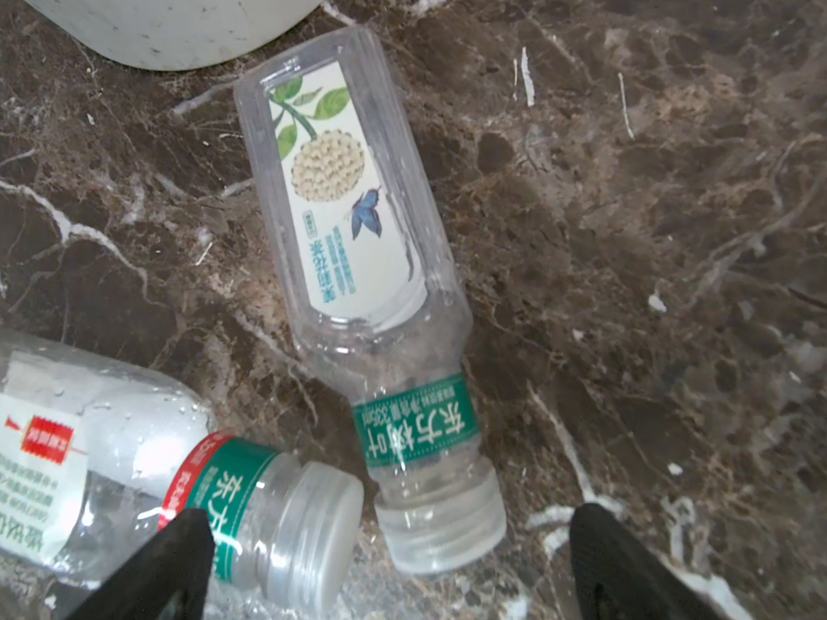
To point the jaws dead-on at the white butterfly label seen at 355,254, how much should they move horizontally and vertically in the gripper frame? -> 0.9 cm left, 3.8 cm up
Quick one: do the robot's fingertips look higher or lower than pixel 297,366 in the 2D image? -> Lower
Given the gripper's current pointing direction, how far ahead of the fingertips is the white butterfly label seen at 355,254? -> 5.6 cm
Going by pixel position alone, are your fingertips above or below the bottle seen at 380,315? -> Below
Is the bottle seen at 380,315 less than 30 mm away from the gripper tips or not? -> No
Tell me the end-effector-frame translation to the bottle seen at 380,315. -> 0.1 cm left, 2.5 cm up, 4.6 cm forward
